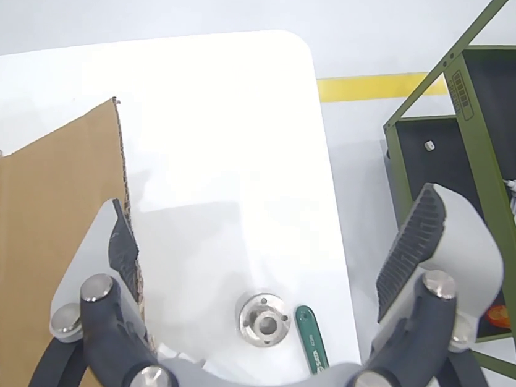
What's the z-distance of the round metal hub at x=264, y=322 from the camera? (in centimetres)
31.6 centimetres.
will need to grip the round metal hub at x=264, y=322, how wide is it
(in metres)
0.055 metres.
